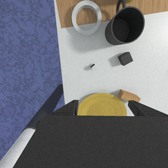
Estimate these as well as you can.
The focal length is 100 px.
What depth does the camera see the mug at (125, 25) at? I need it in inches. Its depth is about 14.5 in.
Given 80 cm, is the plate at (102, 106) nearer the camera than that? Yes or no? yes
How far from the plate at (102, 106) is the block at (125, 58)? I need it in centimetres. I'd say 23.0 cm.
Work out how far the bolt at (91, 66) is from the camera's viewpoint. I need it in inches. Around 16.2 in.
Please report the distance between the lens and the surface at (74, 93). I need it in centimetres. It's about 46.2 cm away.
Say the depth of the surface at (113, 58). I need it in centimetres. I'd say 41.0 cm.
